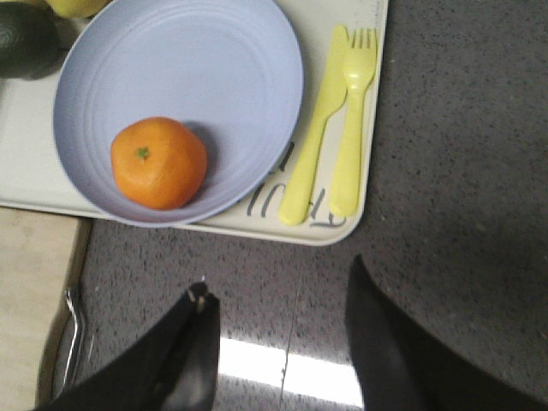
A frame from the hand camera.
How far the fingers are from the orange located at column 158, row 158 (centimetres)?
The orange located at column 158, row 158 is 21.2 centimetres away.

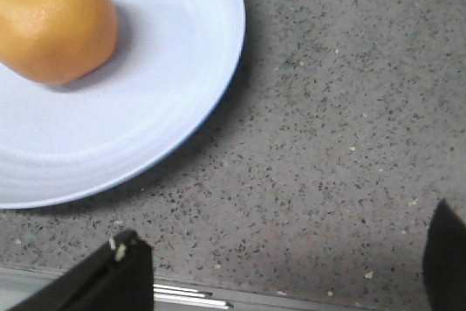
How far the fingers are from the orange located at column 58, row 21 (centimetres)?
The orange located at column 58, row 21 is 18.7 centimetres away.

